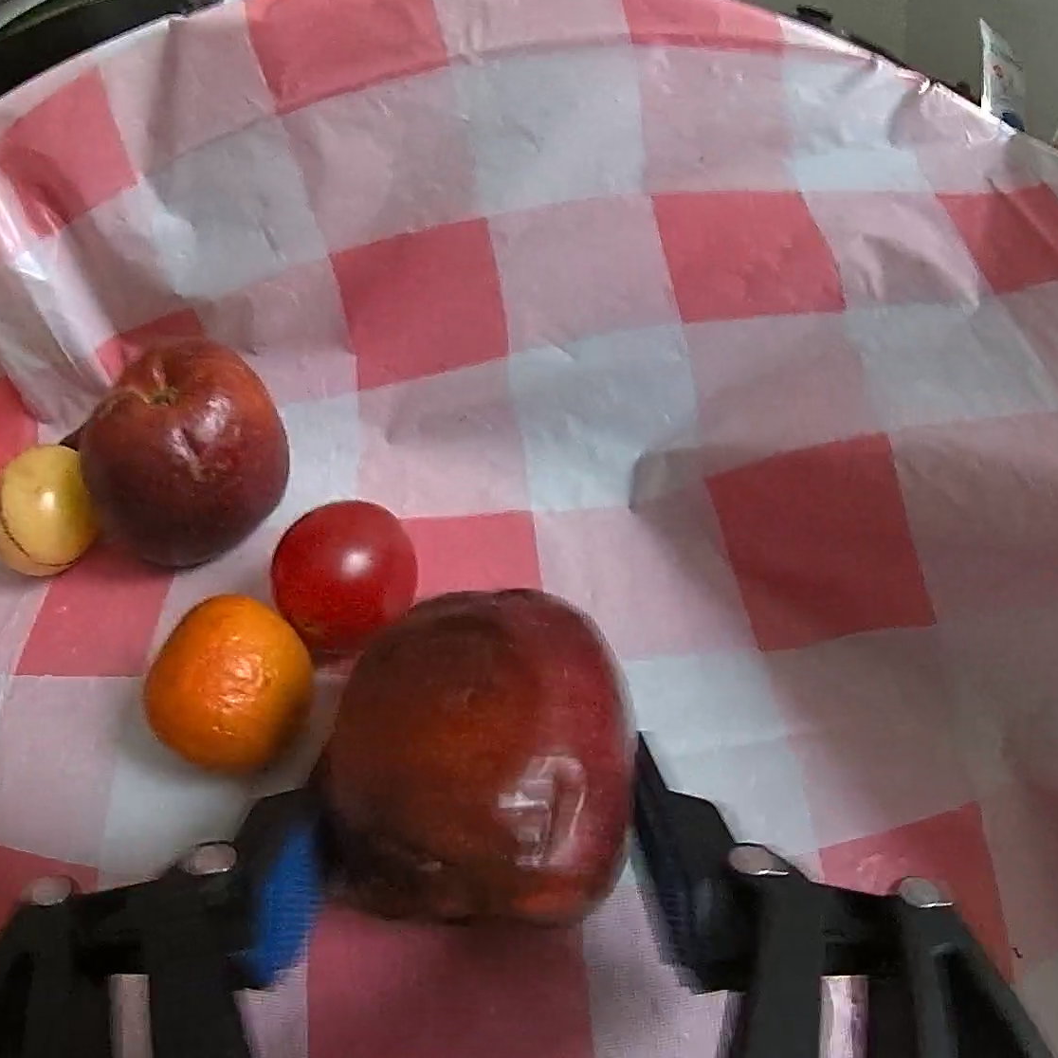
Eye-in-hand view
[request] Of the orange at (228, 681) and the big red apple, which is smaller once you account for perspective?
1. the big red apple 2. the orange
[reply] 2
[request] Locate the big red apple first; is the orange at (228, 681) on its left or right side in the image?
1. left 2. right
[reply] 1
